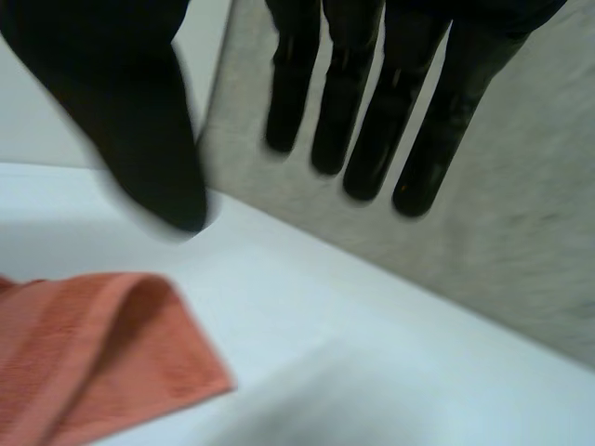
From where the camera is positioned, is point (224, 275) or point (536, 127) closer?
point (224, 275)

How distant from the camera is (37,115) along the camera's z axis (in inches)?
23.57

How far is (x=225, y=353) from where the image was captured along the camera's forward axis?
0.276m

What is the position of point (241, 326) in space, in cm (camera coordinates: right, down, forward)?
(-4.6, 9.2, 31.7)

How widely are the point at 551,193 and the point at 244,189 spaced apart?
55.8 cm

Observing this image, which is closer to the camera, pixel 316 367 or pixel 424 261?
pixel 316 367

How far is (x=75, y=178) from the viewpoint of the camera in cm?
59.4

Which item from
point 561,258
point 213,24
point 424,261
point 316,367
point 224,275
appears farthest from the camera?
point 213,24

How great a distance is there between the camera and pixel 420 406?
28.0 cm

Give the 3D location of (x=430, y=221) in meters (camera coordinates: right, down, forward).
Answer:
(0.214, 0.003, 0.574)

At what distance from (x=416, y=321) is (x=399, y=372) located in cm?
13.5

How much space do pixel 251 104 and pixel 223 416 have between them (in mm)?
677

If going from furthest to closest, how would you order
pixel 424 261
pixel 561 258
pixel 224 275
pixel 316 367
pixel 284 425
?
pixel 424 261
pixel 561 258
pixel 224 275
pixel 316 367
pixel 284 425

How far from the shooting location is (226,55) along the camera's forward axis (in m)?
0.823

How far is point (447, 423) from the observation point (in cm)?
27.0

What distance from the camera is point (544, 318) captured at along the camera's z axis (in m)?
0.488

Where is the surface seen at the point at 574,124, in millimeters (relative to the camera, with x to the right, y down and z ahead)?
(358, -122, 464)

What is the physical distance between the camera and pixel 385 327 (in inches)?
15.68

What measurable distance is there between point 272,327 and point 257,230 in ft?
0.992

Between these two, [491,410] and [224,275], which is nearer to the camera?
[491,410]

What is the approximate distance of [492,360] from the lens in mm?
396

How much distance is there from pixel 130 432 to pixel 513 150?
1.779ft

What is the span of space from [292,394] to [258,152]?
591 millimetres
